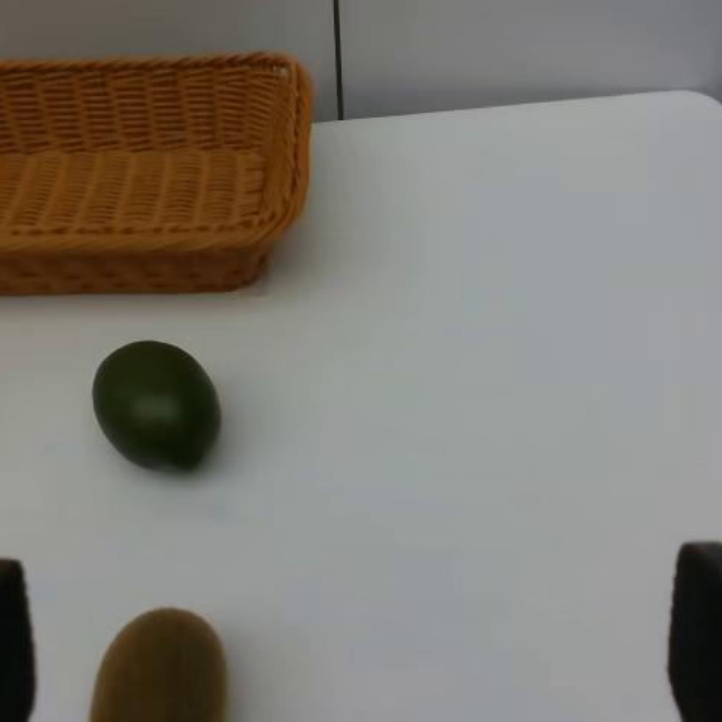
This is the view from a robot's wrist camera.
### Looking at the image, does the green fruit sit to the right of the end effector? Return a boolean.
False

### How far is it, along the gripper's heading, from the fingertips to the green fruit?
11.5 in

